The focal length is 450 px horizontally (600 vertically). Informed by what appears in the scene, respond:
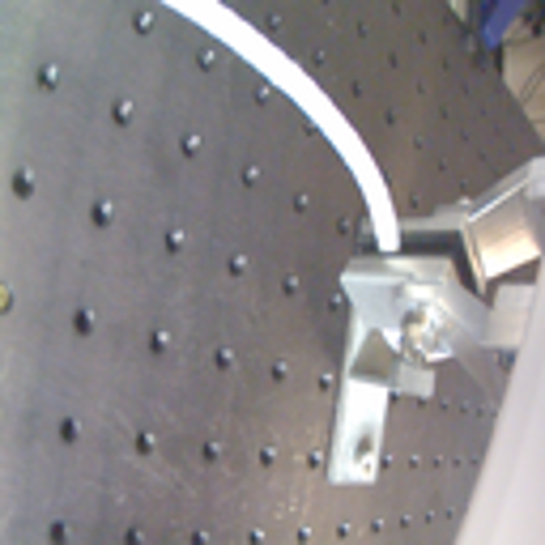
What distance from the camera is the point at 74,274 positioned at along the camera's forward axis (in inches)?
4.94

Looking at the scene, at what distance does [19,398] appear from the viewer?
0.114 metres

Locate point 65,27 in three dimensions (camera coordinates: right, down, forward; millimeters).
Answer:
(-63, -57, 123)

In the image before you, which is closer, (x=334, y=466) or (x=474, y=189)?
(x=334, y=466)

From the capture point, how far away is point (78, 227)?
4.97 inches

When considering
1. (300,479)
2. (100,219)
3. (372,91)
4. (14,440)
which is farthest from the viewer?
(372,91)

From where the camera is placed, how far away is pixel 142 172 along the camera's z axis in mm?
139

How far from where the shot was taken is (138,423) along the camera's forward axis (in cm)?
13.6

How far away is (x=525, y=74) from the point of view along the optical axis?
3.095 feet

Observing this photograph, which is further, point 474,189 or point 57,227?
point 474,189

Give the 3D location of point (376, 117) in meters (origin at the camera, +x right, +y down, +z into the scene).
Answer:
(0.051, -0.057, 0.208)

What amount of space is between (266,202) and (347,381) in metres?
0.068

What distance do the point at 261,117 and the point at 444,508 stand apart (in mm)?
198

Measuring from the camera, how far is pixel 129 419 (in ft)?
0.442

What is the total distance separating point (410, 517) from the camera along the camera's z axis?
0.222m

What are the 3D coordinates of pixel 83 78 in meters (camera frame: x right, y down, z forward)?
(-0.057, -0.045, 0.127)

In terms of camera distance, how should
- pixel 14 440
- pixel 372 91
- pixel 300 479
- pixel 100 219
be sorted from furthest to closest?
pixel 372 91 > pixel 300 479 > pixel 100 219 > pixel 14 440

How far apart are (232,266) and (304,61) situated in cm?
7.3

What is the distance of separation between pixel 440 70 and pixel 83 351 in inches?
8.87

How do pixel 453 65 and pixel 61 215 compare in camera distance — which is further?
pixel 453 65

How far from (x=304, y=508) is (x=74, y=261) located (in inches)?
4.56

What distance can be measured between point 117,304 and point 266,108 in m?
0.079

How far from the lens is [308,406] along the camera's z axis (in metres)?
0.179
